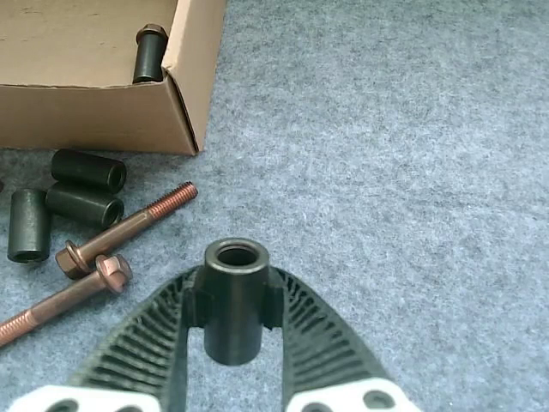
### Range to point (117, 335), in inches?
approx. 3.6 inches

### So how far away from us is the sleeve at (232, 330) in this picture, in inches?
approx. 4.5 inches

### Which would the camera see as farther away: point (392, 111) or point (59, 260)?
point (392, 111)

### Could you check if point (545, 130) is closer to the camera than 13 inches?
yep

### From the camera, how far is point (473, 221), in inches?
approx. 7.9 inches

